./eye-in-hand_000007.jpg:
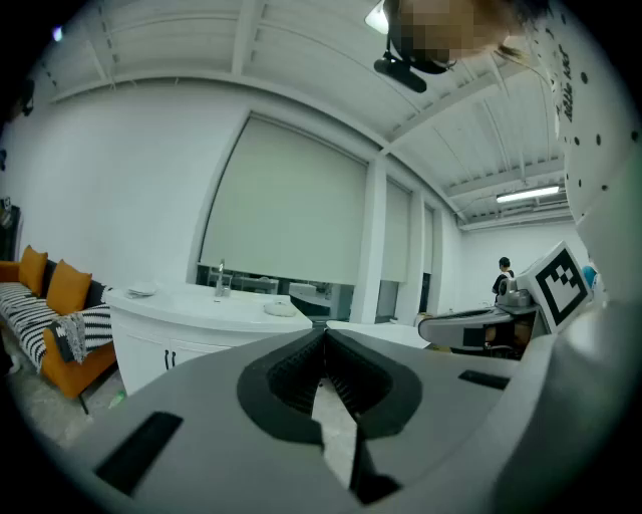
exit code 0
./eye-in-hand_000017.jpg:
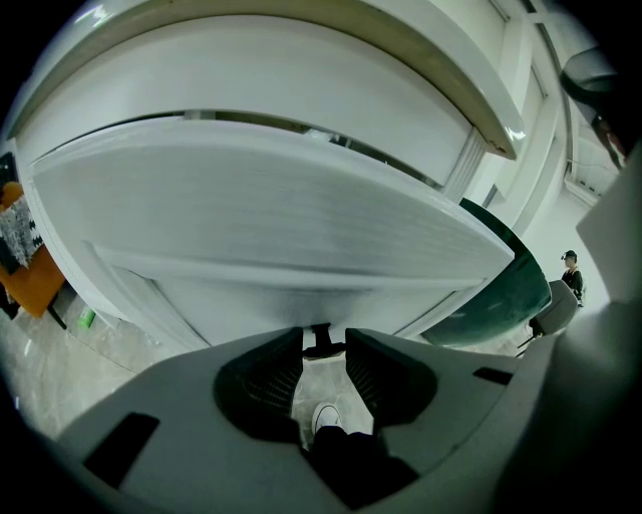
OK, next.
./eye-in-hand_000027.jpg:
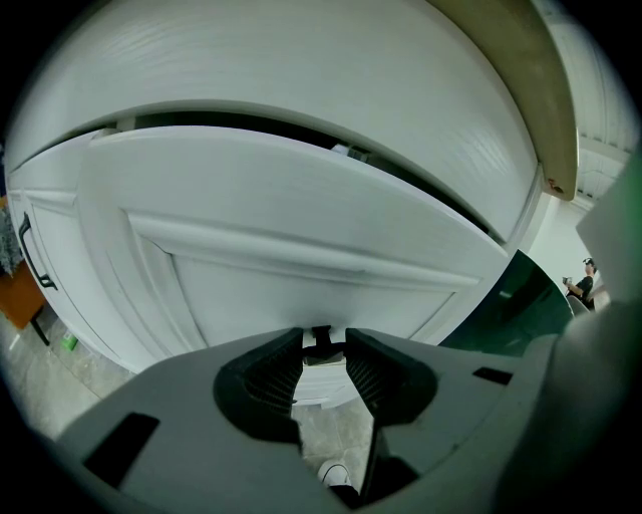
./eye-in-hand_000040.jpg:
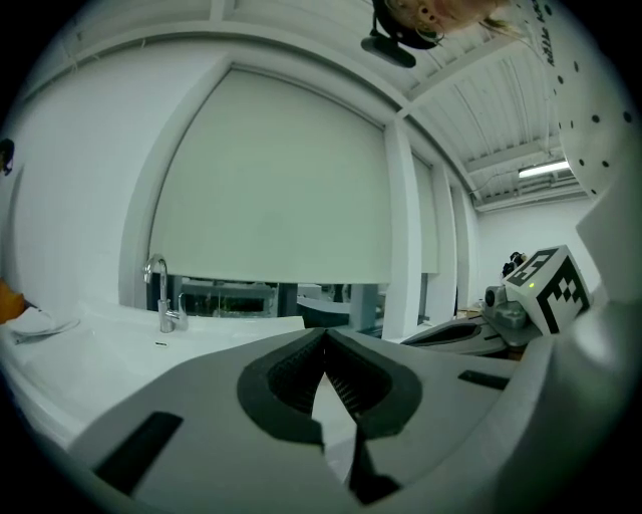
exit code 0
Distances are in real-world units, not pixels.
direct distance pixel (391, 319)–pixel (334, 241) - 77 cm.
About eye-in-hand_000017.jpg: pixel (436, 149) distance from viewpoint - 12 cm.
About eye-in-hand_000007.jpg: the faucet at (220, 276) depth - 89 cm.
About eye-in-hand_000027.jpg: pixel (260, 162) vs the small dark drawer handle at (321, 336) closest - Pixel (260, 162).
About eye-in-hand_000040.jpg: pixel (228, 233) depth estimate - 67 cm.
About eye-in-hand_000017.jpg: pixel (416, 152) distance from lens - 12 cm.
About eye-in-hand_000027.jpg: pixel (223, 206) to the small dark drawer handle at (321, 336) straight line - 10 cm.
